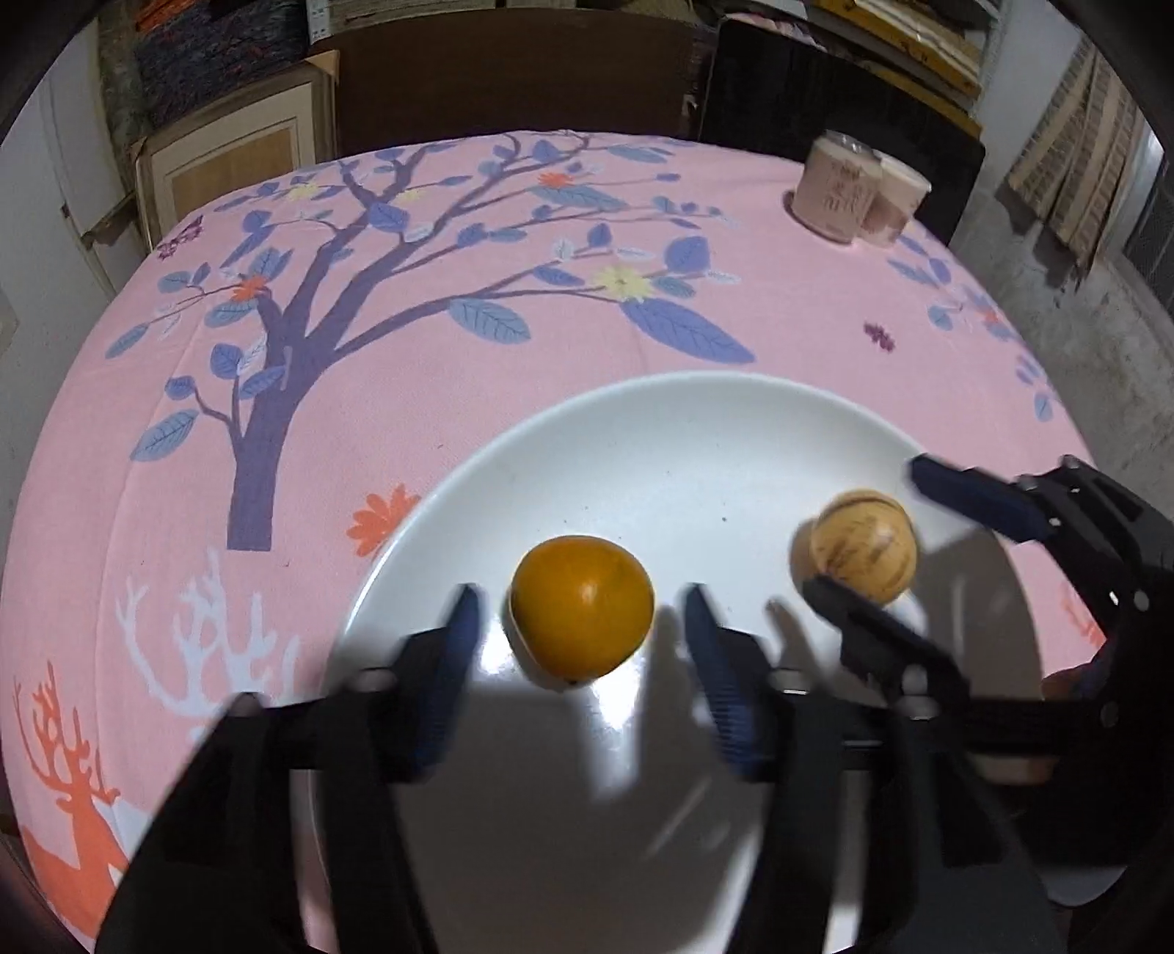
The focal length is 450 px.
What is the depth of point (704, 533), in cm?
14.8
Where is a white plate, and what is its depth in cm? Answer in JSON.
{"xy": [585, 820], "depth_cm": 10.5}
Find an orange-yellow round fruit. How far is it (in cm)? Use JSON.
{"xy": [580, 594], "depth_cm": 10.0}
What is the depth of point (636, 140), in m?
0.348
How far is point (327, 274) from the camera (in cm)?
21.2
